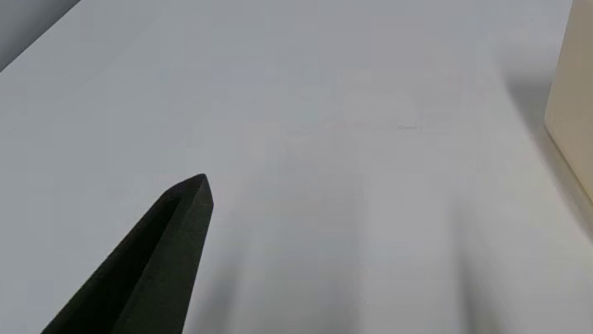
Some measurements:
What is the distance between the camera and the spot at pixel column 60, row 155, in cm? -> approx. 32 cm
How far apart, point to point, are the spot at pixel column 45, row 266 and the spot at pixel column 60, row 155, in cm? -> approx. 9 cm
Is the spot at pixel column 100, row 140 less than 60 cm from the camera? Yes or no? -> yes
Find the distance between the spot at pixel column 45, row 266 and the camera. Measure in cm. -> approx. 25 cm
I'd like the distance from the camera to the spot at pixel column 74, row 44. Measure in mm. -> approx. 436 mm
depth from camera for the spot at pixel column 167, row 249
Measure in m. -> approx. 0.10 m
